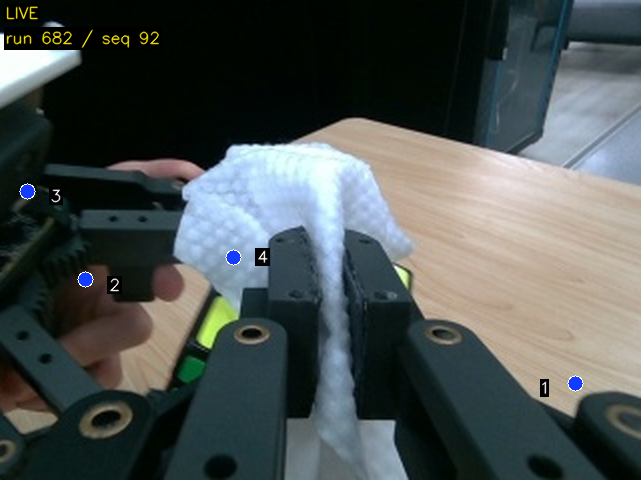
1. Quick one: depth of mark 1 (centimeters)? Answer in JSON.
{"result_cm": 28.2}
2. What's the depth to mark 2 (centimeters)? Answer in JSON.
{"result_cm": 17.6}
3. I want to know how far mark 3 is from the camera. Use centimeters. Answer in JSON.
{"result_cm": 12.7}
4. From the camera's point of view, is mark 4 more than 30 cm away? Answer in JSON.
{"result": false}
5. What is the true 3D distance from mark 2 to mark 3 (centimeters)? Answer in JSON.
{"result_cm": 5.9}
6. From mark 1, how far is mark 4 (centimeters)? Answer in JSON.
{"result_cm": 26.3}
